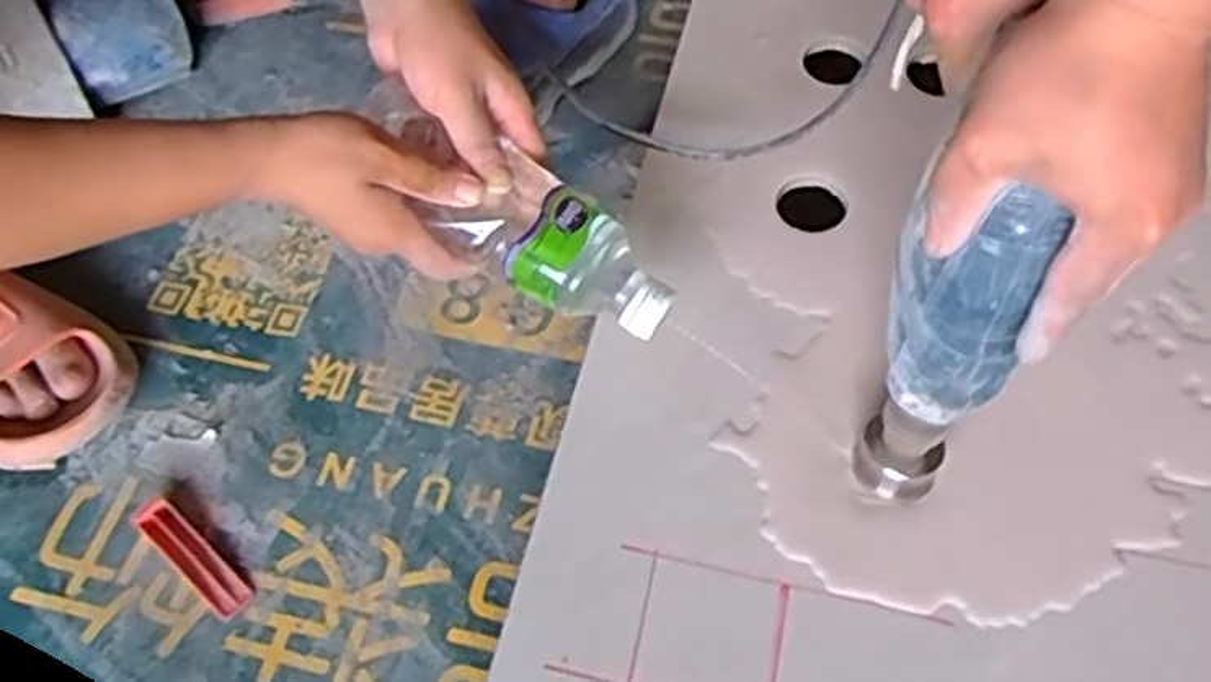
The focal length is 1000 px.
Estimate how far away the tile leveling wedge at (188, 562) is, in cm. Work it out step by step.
Edge pixels: (142, 504), (243, 608)
Physical size ≈ 8.5 cm
Size in pixels = sqrt((243 - 142)^2 + (608 - 504)^2) = 145 px
Depth = focal length * physical size / size in pixels = 1000 * 8.5 / 145 = 58.6 cm
